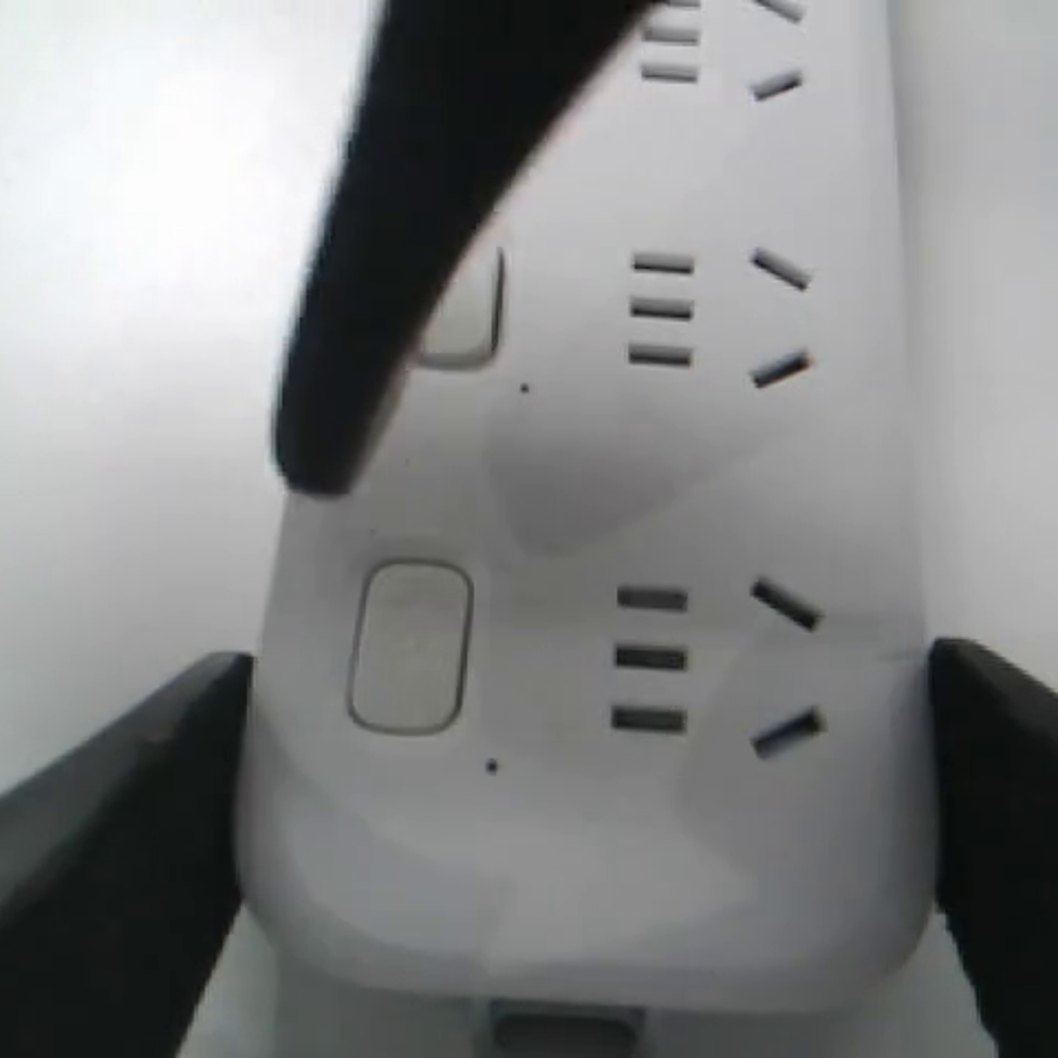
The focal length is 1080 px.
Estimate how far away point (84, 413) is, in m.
0.151
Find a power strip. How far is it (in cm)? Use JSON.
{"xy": [666, 805], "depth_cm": 10.6}
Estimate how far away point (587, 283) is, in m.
0.128
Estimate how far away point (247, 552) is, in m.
0.145
